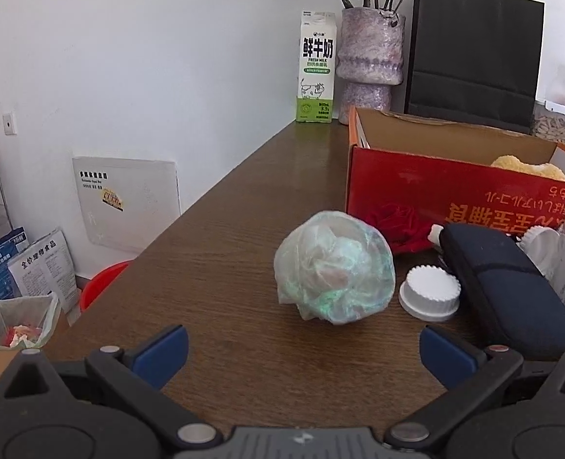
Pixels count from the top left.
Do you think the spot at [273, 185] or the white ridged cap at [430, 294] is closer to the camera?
white ridged cap at [430, 294]
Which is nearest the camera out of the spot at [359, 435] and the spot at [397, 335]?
spot at [359, 435]
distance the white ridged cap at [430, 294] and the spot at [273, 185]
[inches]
9
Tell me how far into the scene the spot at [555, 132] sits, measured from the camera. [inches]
22
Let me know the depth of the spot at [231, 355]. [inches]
7
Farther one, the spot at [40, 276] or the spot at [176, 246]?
spot at [40, 276]
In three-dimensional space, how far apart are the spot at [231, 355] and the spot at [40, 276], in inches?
51
